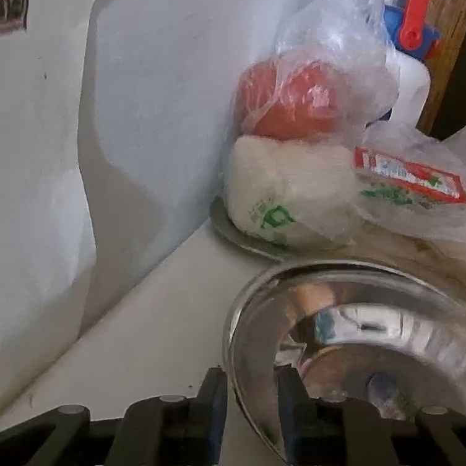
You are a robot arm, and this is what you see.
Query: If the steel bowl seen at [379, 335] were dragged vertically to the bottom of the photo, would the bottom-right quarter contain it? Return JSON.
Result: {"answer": "yes"}
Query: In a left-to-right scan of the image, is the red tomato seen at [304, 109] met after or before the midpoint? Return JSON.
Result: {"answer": "after"}
